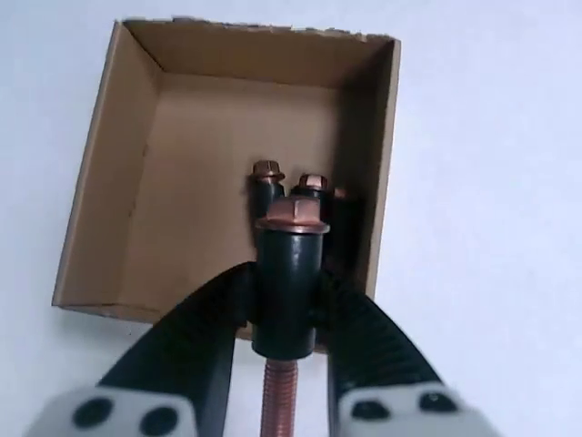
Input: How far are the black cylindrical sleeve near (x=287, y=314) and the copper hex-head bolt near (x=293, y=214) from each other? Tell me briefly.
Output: ~1.2 in
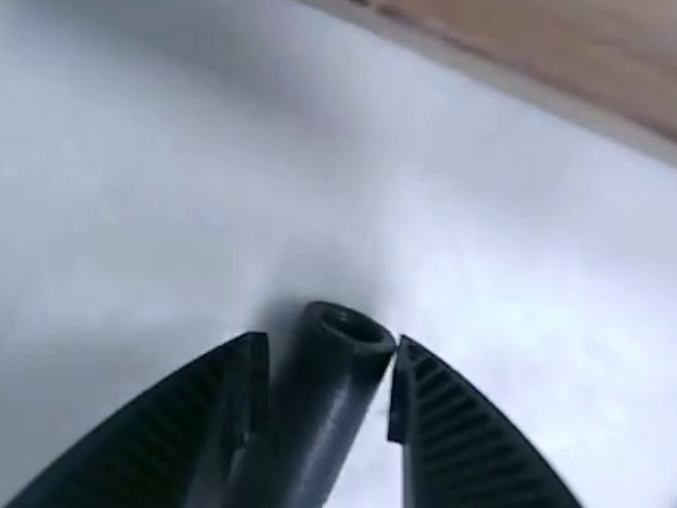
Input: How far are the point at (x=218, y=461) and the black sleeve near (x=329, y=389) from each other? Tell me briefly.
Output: ~0.9 in
